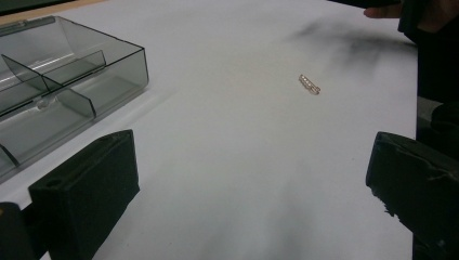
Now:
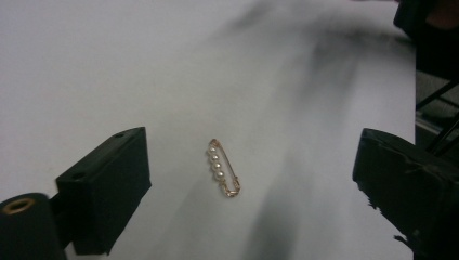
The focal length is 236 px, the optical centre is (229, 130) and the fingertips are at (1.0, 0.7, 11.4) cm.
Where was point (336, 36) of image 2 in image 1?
[363, 41]
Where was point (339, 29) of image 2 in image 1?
[365, 38]
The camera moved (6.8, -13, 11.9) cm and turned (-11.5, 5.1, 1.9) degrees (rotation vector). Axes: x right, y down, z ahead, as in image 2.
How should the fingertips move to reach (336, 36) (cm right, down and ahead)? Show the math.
In image 1: (363, 41)
Lens distortion: small
Without the rotation = (363, 41) rotated by (11.5, -5.1, -1.9) degrees = (345, -17)
Parallax in y = -17 − 36 = -53 px
Pixels from centre = -17 − 130 = -147 px
Depth = (focal length × move down − pixels from centre × move ahead) / parallax = (236 × (-13) − (-147) × 11.9) / (-53) = (-3068 − (-1749.3)) / (-53) = -1318.7 / (-53) = 24.9 cm
Right of the camera = (x − centre x) × depth / focal length = (336 − 229) × 24.9 / 236 = 11.3 cm
Down from the camera = (y − centre y) × depth / focal length = (36 − 130) × 24.9 / 236 = -9.9 cm
From the fingertips = (right, down, depth) − fingertips = (11.3, -9.9, 24.9) − (1.0, 0.7, 11.4) = (10.3, -10.6, 13.5) cm
Between the fingers? no
